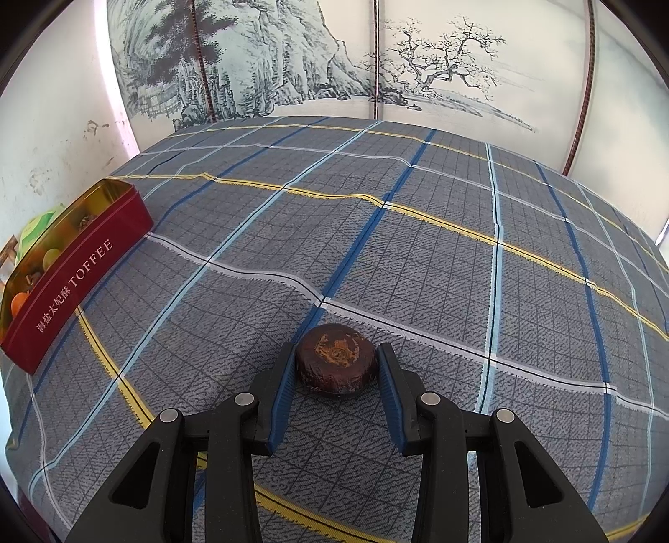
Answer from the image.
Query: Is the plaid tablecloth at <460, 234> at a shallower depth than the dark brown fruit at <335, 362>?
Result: no
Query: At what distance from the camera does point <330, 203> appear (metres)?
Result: 0.219 m
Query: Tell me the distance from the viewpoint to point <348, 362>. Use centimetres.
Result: 10.9 cm
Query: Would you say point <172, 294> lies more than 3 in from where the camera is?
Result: yes
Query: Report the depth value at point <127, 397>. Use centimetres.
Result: 10.8 cm
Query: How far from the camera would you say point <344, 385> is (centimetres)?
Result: 10.4 cm
